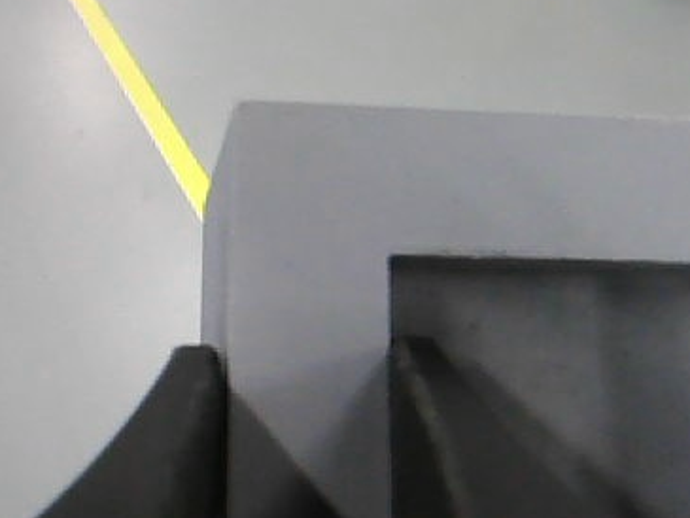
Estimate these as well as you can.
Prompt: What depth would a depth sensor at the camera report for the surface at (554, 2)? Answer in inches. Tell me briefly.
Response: Close to 92.0 inches.

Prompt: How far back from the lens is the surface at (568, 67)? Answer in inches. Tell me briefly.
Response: Roughly 84.2 inches.

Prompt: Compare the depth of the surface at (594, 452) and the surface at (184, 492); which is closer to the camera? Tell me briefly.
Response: The surface at (184, 492), by the look of it.

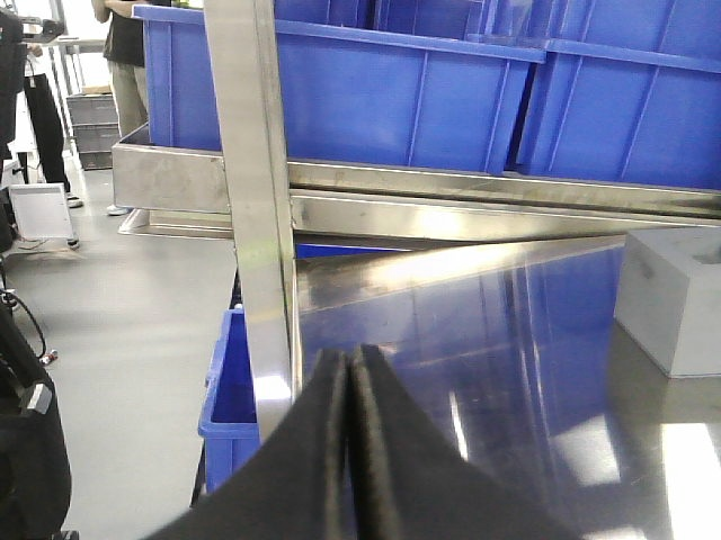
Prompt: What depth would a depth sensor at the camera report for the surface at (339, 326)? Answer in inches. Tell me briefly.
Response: Close to 18.5 inches.

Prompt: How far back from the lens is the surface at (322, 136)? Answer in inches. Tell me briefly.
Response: Roughly 27.1 inches.

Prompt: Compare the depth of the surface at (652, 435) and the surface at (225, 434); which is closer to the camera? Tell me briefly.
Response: The surface at (652, 435), by the look of it.

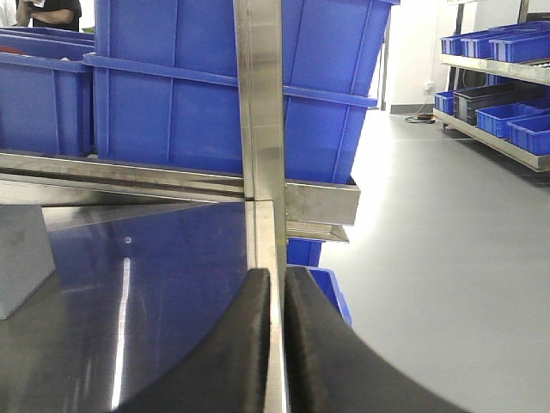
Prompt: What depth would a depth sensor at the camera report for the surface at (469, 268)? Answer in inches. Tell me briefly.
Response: Close to 78.9 inches.

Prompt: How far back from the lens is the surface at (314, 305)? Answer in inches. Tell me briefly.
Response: Roughly 3.7 inches.

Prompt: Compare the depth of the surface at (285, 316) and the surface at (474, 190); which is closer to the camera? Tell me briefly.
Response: The surface at (285, 316), by the look of it.

